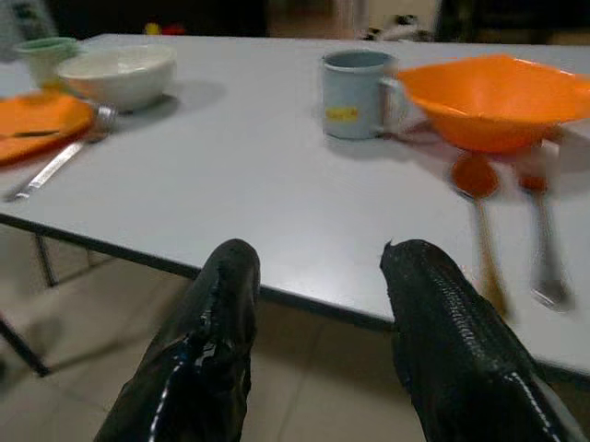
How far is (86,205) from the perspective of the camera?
0.353 m

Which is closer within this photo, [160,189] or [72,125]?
[160,189]

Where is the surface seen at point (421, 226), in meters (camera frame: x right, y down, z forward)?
(0.102, 0.008, 0.300)

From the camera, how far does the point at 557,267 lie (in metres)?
0.254

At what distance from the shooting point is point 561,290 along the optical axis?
9.41 inches

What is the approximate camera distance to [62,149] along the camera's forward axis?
444 millimetres

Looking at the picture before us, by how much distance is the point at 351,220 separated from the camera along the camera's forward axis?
1.024 ft

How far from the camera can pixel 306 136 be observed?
1.429ft

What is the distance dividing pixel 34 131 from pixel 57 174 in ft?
0.483

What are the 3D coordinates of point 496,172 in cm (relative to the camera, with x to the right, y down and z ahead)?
(18.9, -4.1, 35.0)

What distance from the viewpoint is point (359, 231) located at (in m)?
0.301

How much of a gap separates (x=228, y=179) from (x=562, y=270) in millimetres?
286

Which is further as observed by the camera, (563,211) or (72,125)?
(72,125)

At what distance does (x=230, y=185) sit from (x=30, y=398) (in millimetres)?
928

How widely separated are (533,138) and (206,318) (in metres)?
0.362

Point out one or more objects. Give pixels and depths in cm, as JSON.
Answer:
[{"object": "mug", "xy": [356, 82], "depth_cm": 37.8}]

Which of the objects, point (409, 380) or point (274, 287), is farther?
point (274, 287)

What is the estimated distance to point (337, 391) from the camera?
34.30 inches
